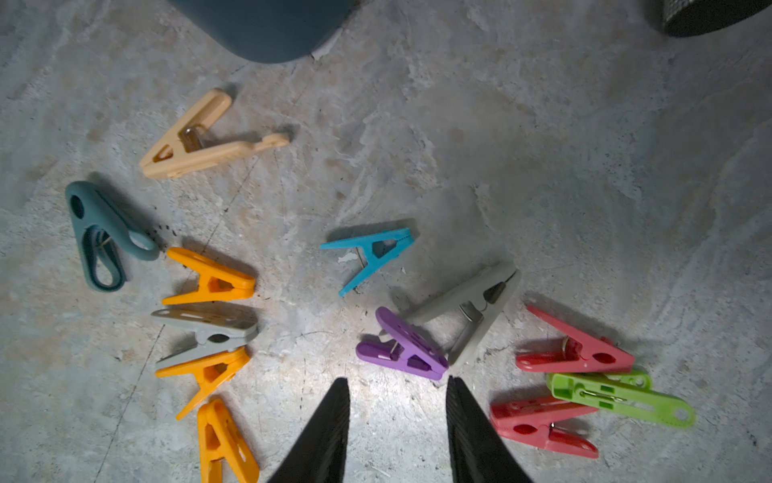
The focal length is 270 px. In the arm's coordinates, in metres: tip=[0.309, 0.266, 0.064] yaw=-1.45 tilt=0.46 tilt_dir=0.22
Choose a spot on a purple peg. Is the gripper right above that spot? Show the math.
Purple peg: at (405, 354)
Spot straight below the gripper: (394, 345)
Gap right in the picture ≈ 0.005 m
Gap up in the picture ≈ -0.005 m
Picture right, in the arm's axes = (cos(yaw), sin(yaw)) = (cos(-1.45), sin(-1.45)) = (0.121, -0.993)
Picture up, in the arm's axes = (-sin(yaw), cos(yaw)) = (0.993, 0.121)
Move = gap right × picture right + gap up × picture up = 0.005 × (0.121, -0.993) + (-0.005) × (0.993, 0.121) = (-0.004, -0.006) m
Goal = tip + move = (0.309, 0.266) + (-0.004, -0.006) = (0.305, 0.260) m
Distance to move = √((-0.004)² + (-0.006)²) = 0.007 m
Lined up (within 0.02 m)? 0.007 < 0.02, so yes
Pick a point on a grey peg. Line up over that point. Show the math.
Grey peg: at (221, 334)
Spot straight below the gripper: (394, 345)
Gap right in the picture ≈ -0.096 m
Gap up in the picture ≈ 0.002 m
Picture right, in the arm's axes = (cos(yaw), sin(yaw)) = (cos(-1.45), sin(-1.45)) = (0.121, -0.993)
Picture up, in the arm's axes = (-sin(yaw), cos(yaw)) = (0.993, 0.121)
Move = gap right × picture right + gap up × picture up = -0.096 × (0.121, -0.993) + 0.002 × (0.993, 0.121) = (-0.010, 0.096) m
Goal = tip + move = (0.309, 0.266) + (-0.010, 0.096) = (0.299, 0.362) m
Distance to move = √((-0.010)² + 0.096²) = 0.097 m
Lined up already (within 0.02 m)? 0.097 ≥ 0.02, so no
